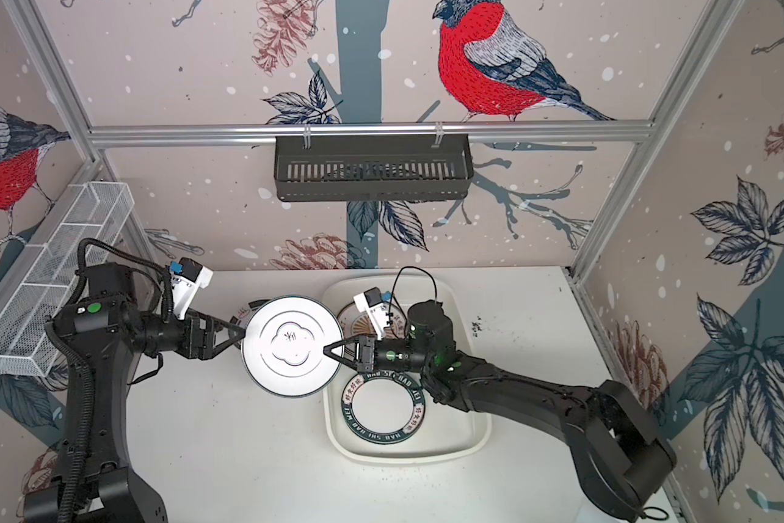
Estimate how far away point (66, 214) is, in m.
0.84
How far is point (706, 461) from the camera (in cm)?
83.2
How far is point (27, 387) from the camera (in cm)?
79.9
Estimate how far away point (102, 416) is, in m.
0.46
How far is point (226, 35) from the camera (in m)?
0.84
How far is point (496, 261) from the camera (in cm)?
126.0
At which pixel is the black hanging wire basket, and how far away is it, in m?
(306, 171), 0.955 m
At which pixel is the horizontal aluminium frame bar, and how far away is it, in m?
(102, 134), 0.941 m
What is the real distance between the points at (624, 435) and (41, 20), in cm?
112.7
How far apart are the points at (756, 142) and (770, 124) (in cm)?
2.8
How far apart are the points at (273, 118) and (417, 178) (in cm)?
35.9
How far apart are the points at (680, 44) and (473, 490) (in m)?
0.93
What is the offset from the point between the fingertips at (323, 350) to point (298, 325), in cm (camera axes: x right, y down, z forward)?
-4.6, -4.4, -0.2
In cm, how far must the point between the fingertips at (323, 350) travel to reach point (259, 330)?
12.0
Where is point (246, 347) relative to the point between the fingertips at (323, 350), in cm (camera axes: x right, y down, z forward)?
-13.1, -0.8, -3.5
